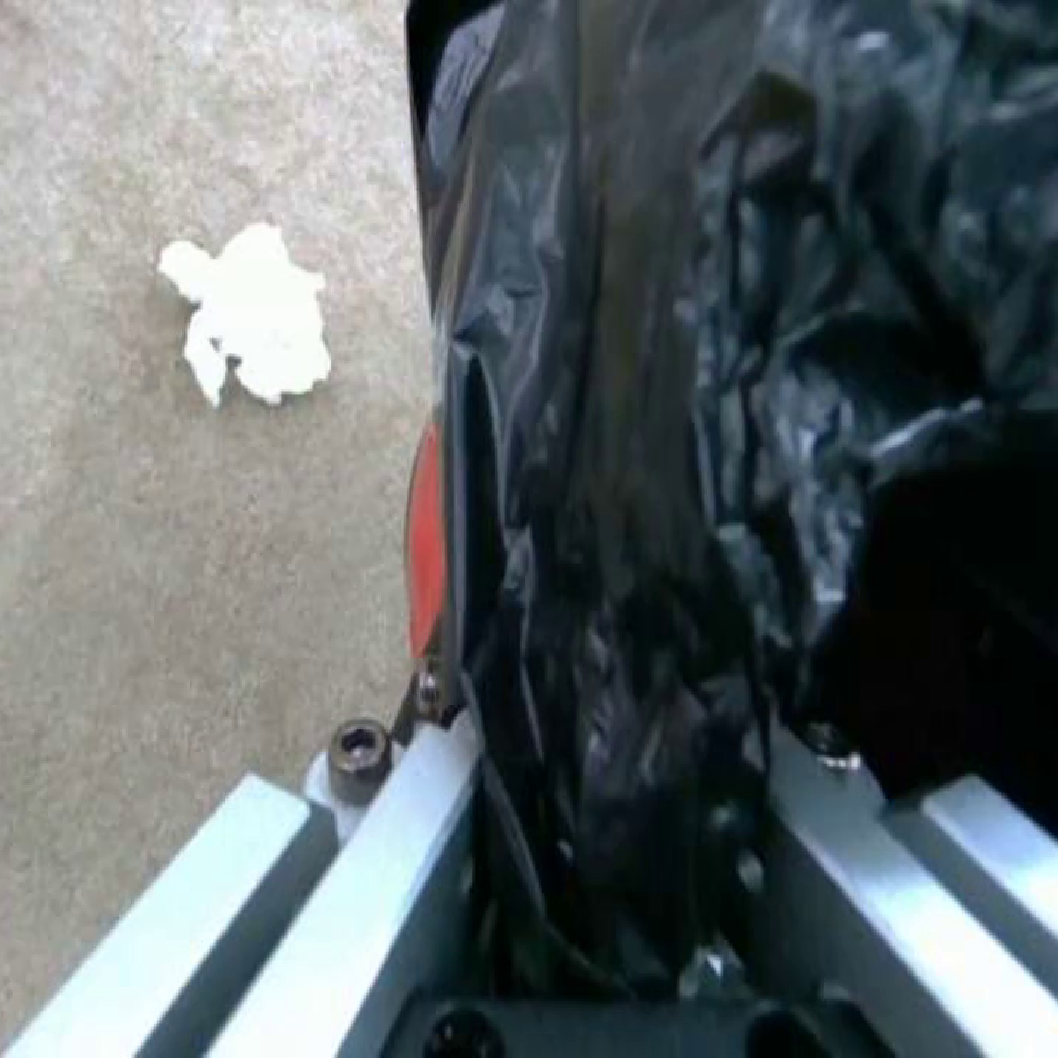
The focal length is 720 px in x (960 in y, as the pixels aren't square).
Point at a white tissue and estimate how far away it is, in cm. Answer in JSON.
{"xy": [259, 318], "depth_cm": 39.2}
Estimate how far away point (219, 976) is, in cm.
8.9
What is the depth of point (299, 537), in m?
0.391
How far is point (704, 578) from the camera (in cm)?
9.5
